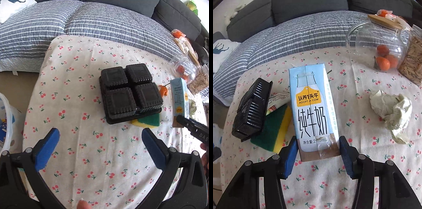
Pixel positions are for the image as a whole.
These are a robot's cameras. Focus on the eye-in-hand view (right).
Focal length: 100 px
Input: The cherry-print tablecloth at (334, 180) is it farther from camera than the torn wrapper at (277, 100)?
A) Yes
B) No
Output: B)
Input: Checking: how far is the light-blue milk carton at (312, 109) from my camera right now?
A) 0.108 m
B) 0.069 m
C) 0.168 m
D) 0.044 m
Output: A)
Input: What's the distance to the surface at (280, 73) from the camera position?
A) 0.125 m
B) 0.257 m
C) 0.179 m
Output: B)
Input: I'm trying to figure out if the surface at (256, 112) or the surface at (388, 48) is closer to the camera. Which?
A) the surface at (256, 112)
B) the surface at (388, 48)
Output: A)
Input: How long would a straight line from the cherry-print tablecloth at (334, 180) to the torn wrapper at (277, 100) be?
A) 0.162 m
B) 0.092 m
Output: A)
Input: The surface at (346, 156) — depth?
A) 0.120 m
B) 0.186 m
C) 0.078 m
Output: C)
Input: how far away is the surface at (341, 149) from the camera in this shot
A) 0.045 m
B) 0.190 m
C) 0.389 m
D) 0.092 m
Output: D)
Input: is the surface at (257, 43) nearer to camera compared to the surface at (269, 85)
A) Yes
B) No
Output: B)
